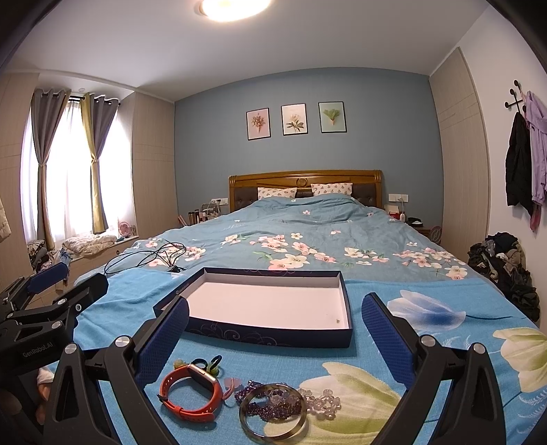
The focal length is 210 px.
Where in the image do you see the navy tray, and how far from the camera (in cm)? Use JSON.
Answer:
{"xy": [269, 336], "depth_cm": 24.1}

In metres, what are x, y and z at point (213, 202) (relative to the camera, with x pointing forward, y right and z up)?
(2.764, -0.793, 0.269)

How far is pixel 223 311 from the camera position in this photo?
0.331 meters

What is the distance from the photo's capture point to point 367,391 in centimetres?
15.0

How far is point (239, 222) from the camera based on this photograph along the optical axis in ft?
4.981

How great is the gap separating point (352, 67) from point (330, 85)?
424mm

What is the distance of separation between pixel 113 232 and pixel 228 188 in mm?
1614

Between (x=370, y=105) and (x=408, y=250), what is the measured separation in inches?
78.95

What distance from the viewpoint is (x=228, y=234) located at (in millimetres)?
1164

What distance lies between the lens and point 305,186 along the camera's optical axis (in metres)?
2.324

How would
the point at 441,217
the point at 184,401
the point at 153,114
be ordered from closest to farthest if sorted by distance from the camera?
1. the point at 184,401
2. the point at 441,217
3. the point at 153,114

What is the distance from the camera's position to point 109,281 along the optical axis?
1.390 feet

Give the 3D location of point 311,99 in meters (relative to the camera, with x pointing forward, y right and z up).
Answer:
(2.222, 0.450, 1.483)

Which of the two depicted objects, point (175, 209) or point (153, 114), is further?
point (175, 209)

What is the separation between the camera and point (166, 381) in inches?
6.45

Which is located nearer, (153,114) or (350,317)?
(350,317)

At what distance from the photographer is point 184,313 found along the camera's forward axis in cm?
9.5

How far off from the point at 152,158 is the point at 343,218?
2.456 m
